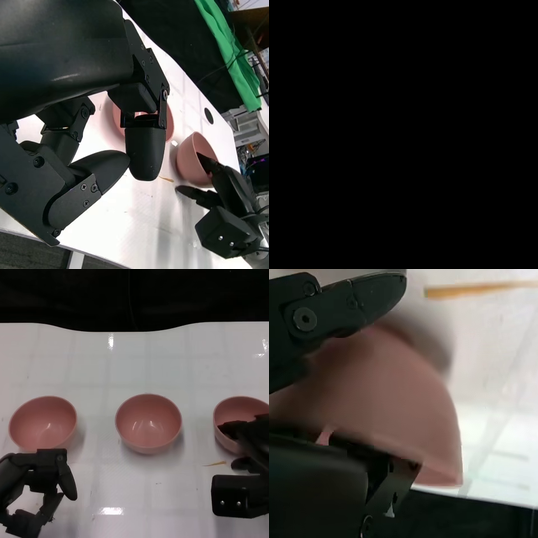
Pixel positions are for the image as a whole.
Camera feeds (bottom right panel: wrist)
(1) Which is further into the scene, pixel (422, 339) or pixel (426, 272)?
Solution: It would be pixel (422, 339).
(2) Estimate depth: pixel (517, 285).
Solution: It's about 13.2 centimetres away.
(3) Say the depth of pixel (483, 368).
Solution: Its depth is about 19.0 centimetres.
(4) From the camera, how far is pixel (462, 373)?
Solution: About 19.8 centimetres from the camera.
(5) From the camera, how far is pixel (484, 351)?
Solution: Around 17.6 centimetres.
